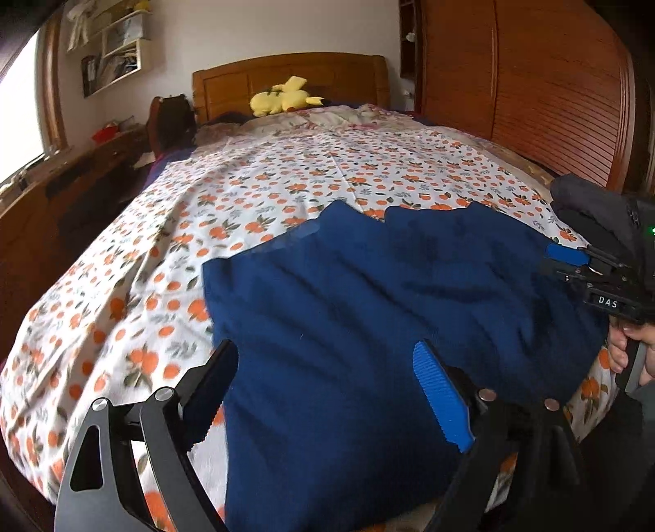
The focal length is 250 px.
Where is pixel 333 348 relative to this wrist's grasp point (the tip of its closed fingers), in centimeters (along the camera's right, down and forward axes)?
(0.7, 2.7, 7.6)

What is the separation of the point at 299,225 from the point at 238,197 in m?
0.229

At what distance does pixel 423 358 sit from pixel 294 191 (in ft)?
1.579

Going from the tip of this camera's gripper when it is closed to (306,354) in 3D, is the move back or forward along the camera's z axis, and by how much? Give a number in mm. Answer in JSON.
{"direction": "forward", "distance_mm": 69}

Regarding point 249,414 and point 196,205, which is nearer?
point 249,414

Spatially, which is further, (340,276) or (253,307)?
(340,276)

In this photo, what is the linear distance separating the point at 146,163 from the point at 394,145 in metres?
1.379

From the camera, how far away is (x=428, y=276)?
25.8 cm

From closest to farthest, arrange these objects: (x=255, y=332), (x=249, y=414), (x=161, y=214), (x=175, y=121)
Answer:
(x=249, y=414), (x=255, y=332), (x=161, y=214), (x=175, y=121)

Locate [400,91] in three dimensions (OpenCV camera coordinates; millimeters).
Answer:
(631, -1558, 1634)

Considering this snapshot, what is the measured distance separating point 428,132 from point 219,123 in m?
1.264

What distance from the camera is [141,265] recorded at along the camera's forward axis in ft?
1.053

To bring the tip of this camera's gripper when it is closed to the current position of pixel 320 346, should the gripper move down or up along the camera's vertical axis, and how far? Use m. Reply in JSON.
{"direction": "down", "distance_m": 0.025}

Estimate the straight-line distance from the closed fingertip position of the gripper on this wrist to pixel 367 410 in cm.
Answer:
6.8

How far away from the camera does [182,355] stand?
0.216m

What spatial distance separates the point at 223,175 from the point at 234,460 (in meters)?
0.670

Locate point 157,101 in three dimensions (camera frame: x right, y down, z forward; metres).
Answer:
(-0.769, -0.797, 0.746)

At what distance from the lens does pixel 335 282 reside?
275 mm

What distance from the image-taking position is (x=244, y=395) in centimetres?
16.6

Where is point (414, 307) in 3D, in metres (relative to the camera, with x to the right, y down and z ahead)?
(0.087, 0.031, 0.235)

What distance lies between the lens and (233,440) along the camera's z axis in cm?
12.9

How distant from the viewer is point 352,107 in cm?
143.5

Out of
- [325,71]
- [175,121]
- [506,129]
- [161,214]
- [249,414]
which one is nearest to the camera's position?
[249,414]

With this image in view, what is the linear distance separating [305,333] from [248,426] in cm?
9.9

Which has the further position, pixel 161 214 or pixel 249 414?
pixel 161 214

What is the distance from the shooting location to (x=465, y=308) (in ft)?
0.727

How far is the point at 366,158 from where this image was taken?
68.3cm
